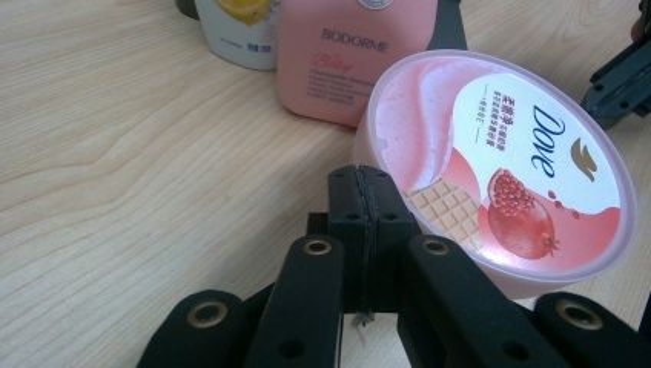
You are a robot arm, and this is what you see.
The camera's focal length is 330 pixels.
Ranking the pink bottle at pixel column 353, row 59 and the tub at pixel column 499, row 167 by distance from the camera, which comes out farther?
The pink bottle
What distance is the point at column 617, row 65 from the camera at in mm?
Roughly 146 mm
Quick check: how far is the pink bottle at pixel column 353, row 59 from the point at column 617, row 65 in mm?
Roughly 116 mm
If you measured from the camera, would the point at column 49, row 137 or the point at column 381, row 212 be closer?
The point at column 381, row 212
